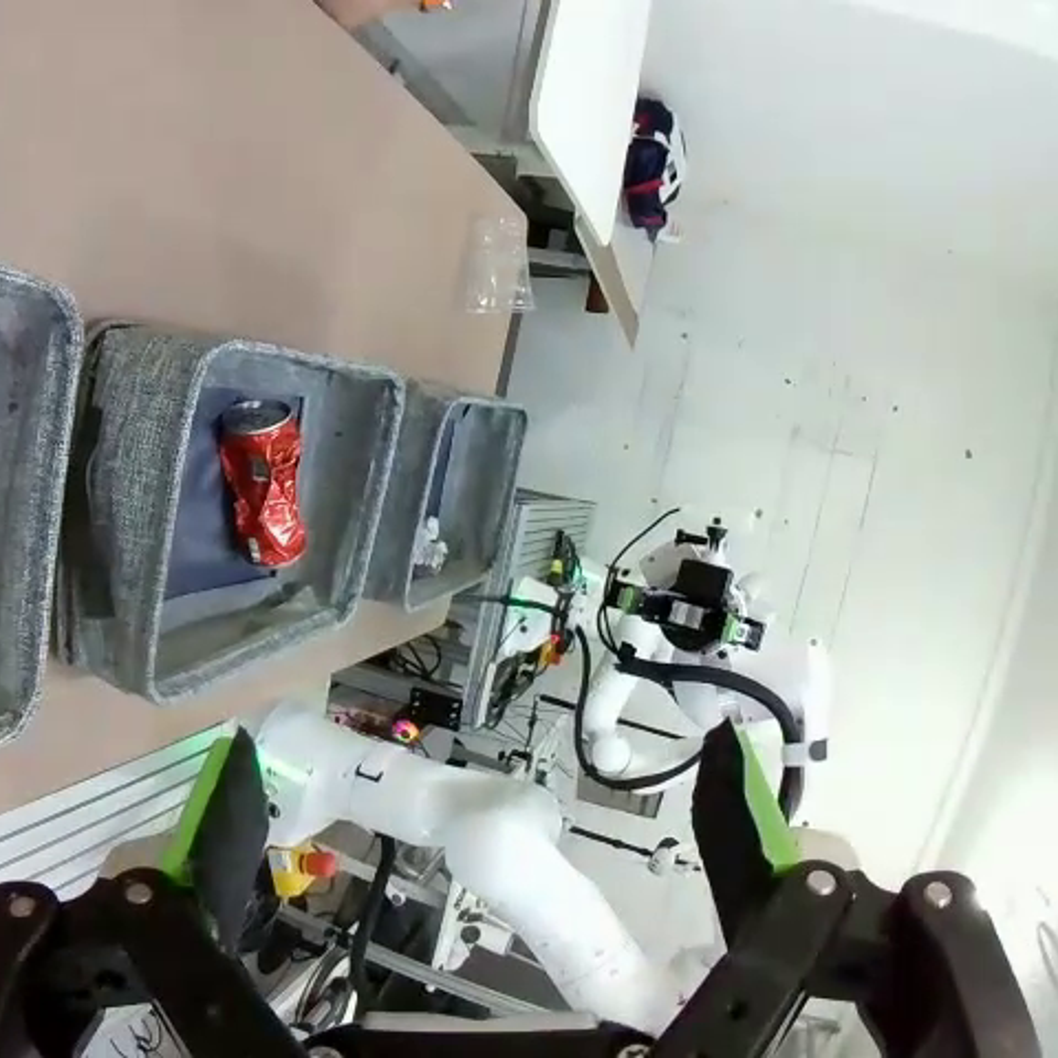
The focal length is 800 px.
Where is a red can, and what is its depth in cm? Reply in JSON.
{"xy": [258, 430], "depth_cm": 54.3}
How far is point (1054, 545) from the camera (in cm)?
265.3
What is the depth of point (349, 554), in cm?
68.8
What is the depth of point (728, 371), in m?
3.417
